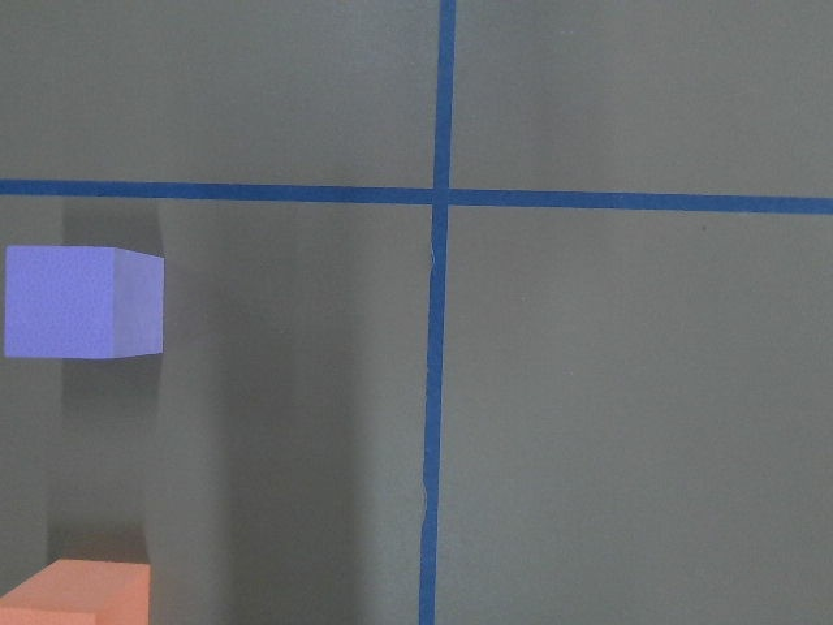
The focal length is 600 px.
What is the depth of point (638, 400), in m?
0.377
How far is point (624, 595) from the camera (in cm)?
37.8
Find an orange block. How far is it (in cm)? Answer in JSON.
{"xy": [78, 594], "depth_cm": 34.4}
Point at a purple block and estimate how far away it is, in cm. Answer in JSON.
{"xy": [81, 302], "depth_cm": 32.4}
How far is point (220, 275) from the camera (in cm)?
38.3
